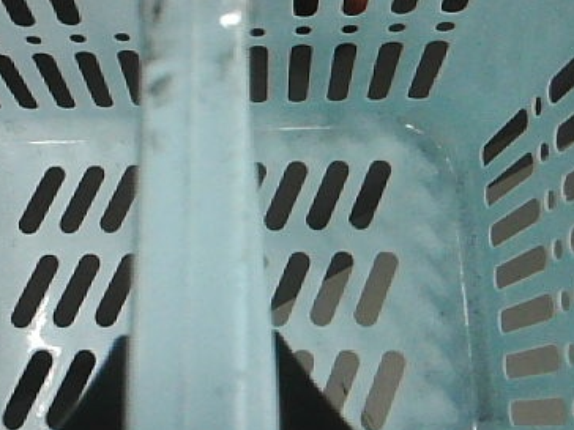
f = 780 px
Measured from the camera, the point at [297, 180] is 0.34 m away.
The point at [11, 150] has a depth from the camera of 0.34 m.
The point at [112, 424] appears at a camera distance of 0.09 m.
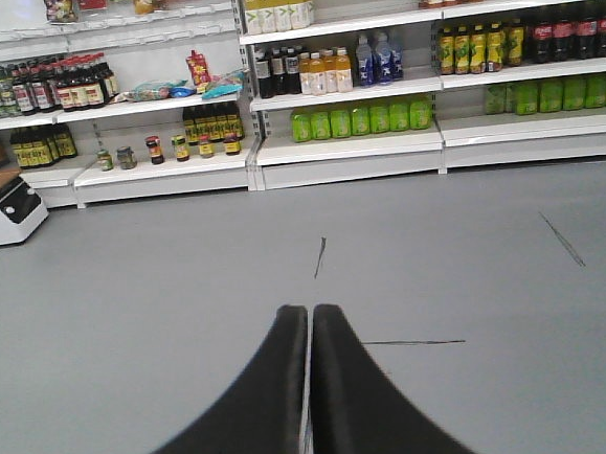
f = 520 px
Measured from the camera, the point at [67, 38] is 2.74 m away.
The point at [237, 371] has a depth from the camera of 1.47 m.
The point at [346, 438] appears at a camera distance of 0.07 m.
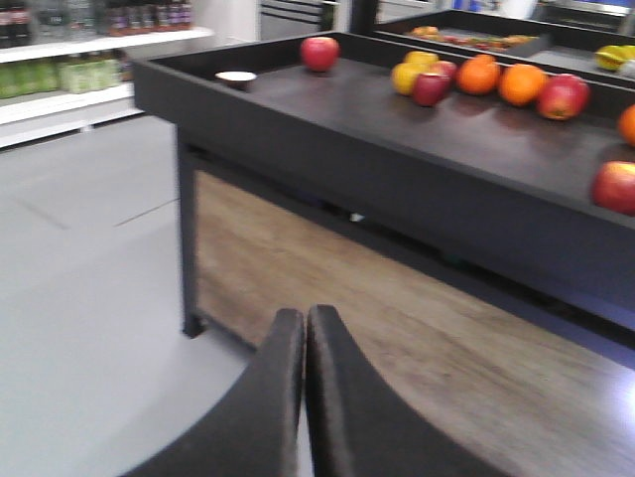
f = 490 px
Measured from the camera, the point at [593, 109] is 1.15 m away.
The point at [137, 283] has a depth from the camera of 1.60 m.
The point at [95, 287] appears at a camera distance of 1.57 m.
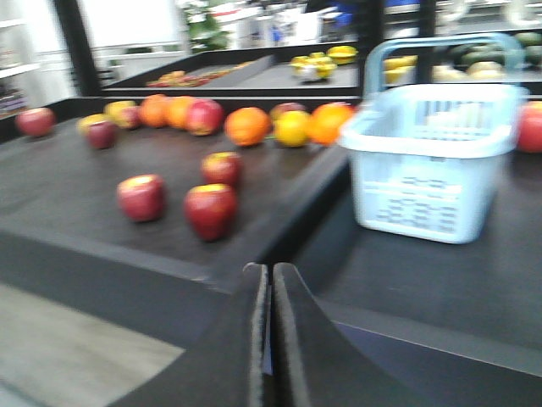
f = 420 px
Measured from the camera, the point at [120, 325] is 0.57 m away.
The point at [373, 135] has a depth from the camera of 0.65 m.
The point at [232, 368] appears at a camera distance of 0.07 m.
